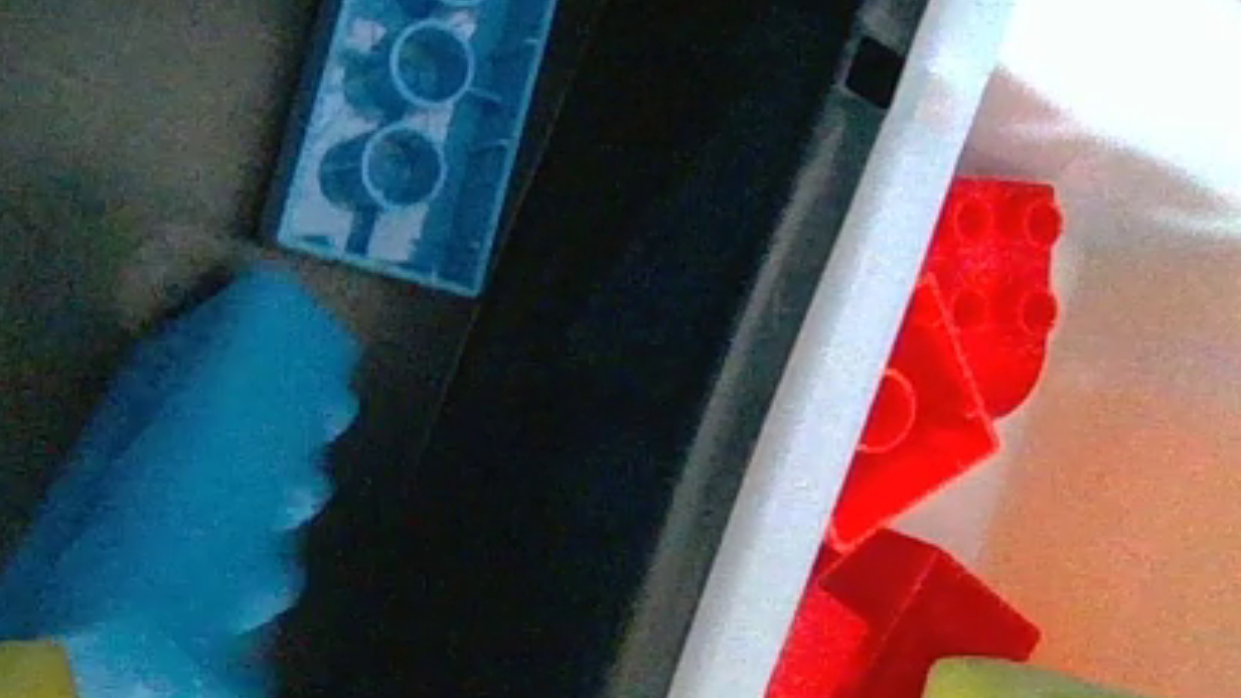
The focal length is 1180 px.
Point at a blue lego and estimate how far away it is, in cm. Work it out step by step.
Location: (403, 140)
Endpoints: (318, 28), (531, 84)
Size in the image = √((531 - 318)² + (84 - 28)²) = 220 px
Physical size ≈ 3.2 cm
Depth = focal length · physical size / size in the image = 1180 · 3.2 / 220 = 17.2 cm
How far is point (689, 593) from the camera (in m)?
0.13
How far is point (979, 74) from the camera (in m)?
0.14
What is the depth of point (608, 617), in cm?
13.6
